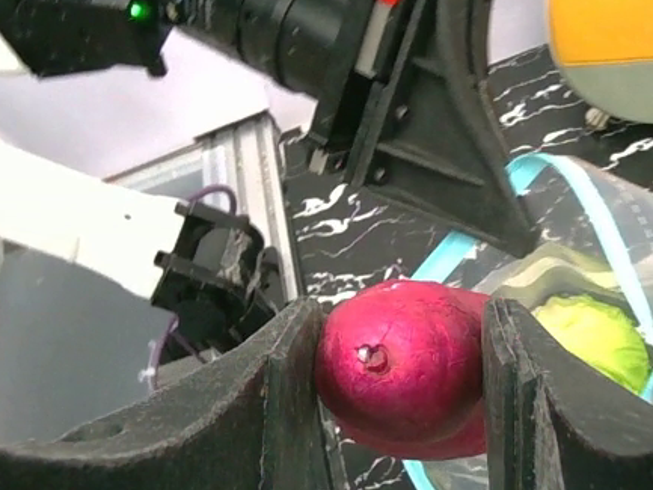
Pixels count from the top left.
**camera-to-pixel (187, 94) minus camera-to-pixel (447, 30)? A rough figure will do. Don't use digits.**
fifty-three centimetres

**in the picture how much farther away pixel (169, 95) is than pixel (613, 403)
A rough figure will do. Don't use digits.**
seventy centimetres

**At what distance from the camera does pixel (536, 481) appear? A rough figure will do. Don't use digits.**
seven centimetres

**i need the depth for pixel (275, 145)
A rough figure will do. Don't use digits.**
seventy-eight centimetres

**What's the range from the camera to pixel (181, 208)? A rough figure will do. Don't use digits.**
fifty-one centimetres

